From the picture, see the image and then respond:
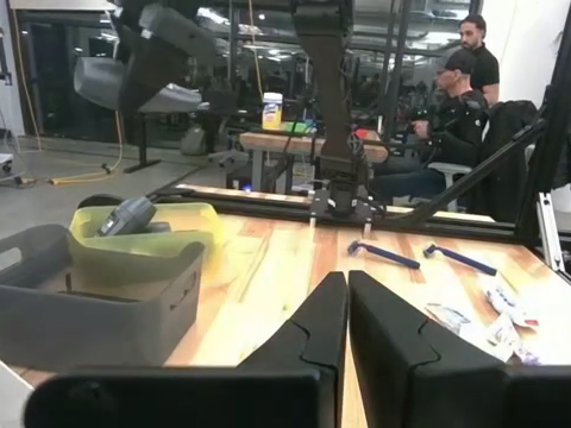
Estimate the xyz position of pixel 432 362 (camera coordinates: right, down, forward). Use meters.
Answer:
(0.023, 0.023, 0.057)

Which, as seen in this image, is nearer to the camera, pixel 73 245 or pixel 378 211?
pixel 73 245

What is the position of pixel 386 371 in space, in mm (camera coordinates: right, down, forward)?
(18, 29, 69)

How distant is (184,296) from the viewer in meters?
0.384

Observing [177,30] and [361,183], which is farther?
[361,183]

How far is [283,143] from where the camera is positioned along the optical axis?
6.507 ft

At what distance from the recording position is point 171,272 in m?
0.448

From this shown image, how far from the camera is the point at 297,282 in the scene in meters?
0.529

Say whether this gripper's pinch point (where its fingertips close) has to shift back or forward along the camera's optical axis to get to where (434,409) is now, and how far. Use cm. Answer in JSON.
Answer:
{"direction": "back", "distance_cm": 5.9}

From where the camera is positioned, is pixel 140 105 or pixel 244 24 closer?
pixel 140 105

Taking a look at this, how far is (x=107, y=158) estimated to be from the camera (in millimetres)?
4656

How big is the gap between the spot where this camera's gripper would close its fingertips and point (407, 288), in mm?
454

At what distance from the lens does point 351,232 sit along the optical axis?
72.6cm

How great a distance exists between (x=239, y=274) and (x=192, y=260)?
15.7cm

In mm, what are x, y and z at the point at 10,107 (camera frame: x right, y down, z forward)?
(-2896, -1123, 4270)

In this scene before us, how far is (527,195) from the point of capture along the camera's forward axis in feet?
2.295

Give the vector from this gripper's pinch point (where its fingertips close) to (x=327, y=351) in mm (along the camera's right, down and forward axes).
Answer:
(-11, 2, -46)

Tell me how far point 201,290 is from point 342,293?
0.432m

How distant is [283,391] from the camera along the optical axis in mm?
35

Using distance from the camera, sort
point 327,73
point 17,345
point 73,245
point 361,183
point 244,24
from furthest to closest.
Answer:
1. point 244,24
2. point 361,183
3. point 327,73
4. point 73,245
5. point 17,345

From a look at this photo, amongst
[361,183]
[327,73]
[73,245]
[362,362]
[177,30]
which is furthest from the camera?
[361,183]

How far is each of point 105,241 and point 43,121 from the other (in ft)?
16.978

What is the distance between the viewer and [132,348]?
0.329 m

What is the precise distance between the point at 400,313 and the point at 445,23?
4.377m

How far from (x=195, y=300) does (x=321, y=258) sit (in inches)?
9.54

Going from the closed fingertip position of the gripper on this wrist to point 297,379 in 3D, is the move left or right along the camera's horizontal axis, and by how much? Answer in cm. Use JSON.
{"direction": "left", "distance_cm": 1.7}

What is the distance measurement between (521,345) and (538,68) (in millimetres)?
3908
